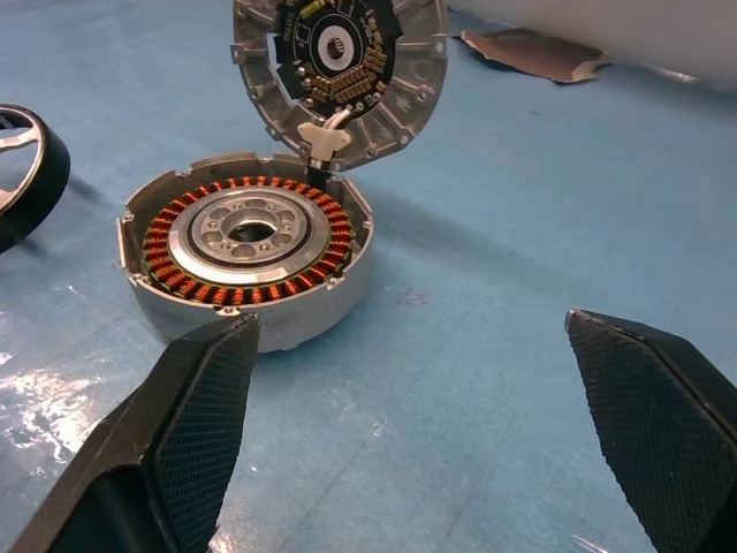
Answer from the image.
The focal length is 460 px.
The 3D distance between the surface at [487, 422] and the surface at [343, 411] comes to 49 mm.
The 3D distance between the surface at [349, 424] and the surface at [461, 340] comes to 57 mm.
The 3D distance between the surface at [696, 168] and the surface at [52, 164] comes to 358 mm.
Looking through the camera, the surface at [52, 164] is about 196 mm away.
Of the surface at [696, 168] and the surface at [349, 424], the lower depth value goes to the surface at [349, 424].
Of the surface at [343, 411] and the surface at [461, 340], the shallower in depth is the surface at [343, 411].
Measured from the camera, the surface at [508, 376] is 170 mm away.
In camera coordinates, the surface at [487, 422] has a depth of 156 mm.
